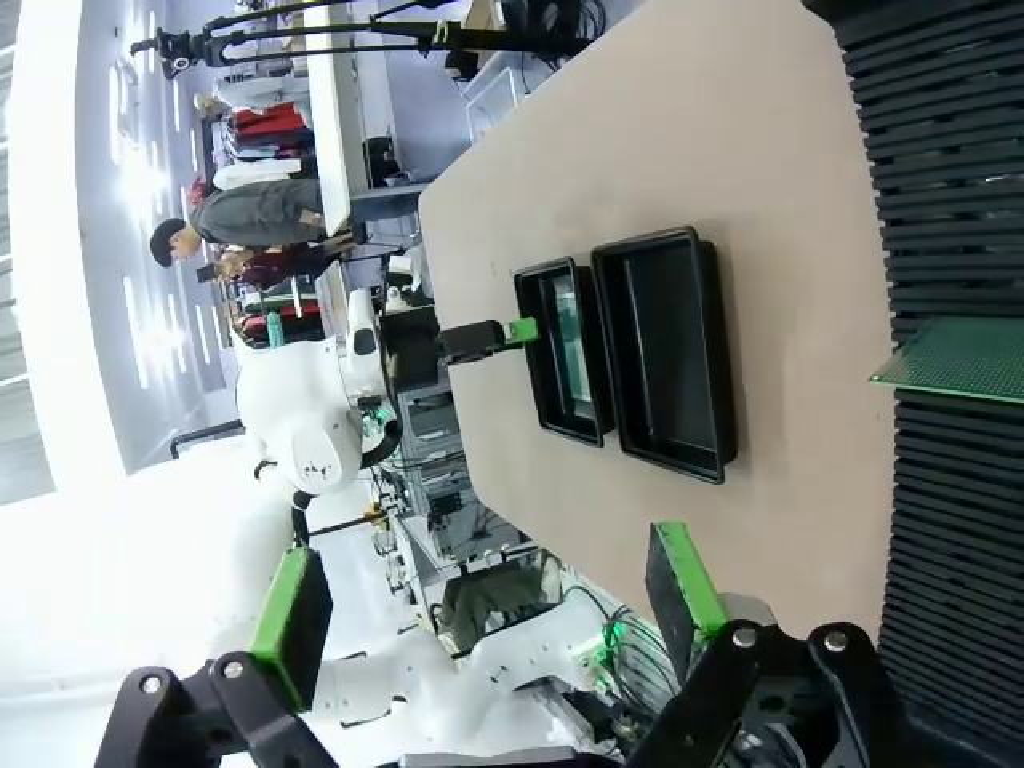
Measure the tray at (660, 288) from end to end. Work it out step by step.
Real size ≈ 19.0 cm
Opposite edges: (650, 236), (687, 473)
Size in the image = √((687 - 650)² + (473 - 236)²) = 240 px
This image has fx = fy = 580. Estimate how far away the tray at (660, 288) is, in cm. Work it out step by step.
Distance = focal length · real size / size in the image = 580 · 19.0 / 240 = 45.9 cm
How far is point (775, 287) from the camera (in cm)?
35.5
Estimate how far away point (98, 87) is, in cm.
322.6
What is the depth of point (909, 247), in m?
0.237
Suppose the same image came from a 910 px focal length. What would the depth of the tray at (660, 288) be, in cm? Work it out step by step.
Distance = focal length · real size / size in the image = 910 · 19.0 / 240 = 72.0 cm
